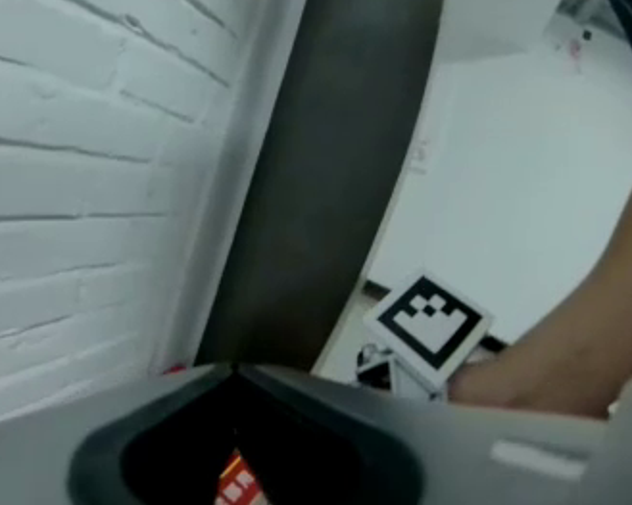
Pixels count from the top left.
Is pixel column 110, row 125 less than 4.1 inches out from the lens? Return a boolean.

False

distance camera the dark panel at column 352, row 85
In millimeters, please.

Approximately 380 millimeters.

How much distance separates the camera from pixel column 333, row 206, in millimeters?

Approximately 406 millimeters.

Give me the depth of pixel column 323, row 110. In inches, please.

Approximately 15 inches.

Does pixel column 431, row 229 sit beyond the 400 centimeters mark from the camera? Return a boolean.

False

